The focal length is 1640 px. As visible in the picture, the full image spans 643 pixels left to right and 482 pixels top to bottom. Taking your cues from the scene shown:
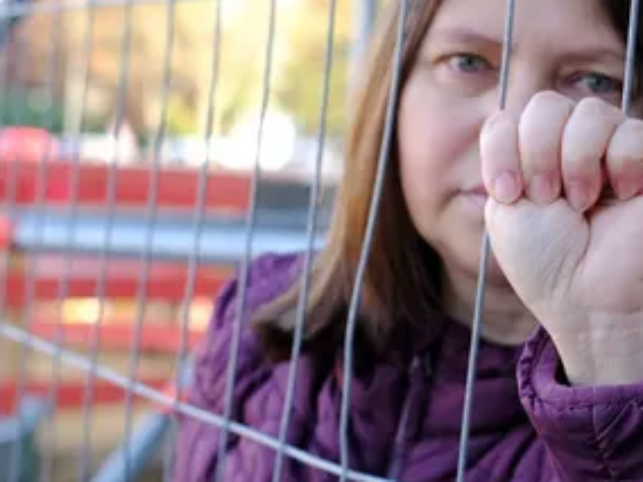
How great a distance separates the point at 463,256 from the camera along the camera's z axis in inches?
50.0

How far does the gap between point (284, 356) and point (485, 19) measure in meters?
0.40

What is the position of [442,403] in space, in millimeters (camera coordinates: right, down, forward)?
(97, 131, 1311)

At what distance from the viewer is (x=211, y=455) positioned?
1537mm

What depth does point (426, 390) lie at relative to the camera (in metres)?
1.34

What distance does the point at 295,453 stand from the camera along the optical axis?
1326mm

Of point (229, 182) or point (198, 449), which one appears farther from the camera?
point (229, 182)

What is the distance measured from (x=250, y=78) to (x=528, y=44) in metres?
1.83

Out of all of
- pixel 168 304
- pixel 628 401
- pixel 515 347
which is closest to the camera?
pixel 628 401

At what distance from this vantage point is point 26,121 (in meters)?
2.85

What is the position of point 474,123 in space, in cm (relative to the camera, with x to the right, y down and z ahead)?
(12, -9, 124)

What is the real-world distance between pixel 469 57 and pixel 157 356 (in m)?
4.60

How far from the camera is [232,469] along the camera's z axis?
4.87 feet

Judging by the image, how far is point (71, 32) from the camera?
3810 millimetres

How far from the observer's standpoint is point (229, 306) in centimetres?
164

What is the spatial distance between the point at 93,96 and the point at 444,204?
1.97m

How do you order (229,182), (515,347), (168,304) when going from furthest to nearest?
(168,304), (229,182), (515,347)

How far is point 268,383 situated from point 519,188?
2.01 ft

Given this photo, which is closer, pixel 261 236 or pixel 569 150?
pixel 569 150

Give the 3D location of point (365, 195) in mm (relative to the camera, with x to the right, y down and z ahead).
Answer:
(38, -39, 1411)

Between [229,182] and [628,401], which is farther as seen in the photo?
[229,182]

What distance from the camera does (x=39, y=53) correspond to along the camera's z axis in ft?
9.97

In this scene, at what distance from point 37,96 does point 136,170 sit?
1.49 meters
